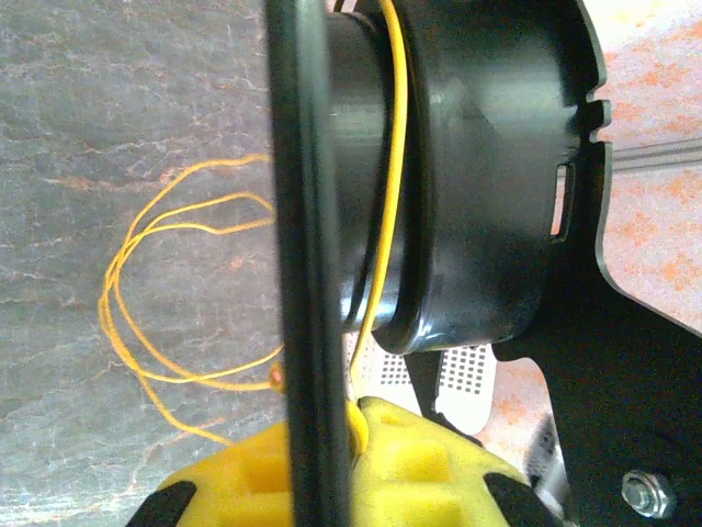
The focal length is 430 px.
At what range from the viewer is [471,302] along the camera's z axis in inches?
3.98

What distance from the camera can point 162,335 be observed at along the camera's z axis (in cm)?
41.9

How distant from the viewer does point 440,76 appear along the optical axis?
8.8cm

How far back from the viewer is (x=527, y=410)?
81.6 cm

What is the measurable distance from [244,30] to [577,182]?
471mm

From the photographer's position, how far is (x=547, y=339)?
10.7 centimetres

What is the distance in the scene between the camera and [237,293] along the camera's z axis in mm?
472

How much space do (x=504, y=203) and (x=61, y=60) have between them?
0.408 m

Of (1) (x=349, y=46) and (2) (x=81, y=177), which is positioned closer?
(1) (x=349, y=46)

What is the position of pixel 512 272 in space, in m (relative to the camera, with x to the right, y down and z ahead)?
(0.039, 0.002, 0.100)

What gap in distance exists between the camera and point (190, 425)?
17.32 inches

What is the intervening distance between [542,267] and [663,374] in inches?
1.24

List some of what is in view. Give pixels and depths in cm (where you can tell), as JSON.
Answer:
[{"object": "yellow cable", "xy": [393, 165]}, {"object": "thin black flange", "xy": [305, 275], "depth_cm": 4.1}]

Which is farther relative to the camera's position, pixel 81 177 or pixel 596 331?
pixel 81 177

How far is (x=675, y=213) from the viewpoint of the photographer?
2.338 feet

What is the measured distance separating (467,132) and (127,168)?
38.3 cm

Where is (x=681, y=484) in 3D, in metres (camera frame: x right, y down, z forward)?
(0.061, 0.040, 0.078)

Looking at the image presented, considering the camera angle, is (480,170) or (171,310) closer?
(480,170)
